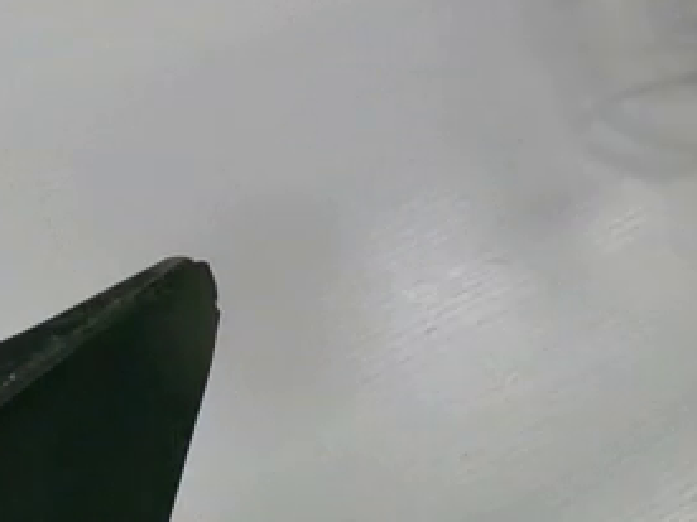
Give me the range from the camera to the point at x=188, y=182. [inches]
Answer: 16.0
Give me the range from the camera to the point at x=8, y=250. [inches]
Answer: 15.3
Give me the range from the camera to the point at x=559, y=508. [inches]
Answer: 15.4
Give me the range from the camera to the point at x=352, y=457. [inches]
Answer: 15.2
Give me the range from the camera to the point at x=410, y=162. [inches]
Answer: 16.5
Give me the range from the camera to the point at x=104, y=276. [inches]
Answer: 15.4
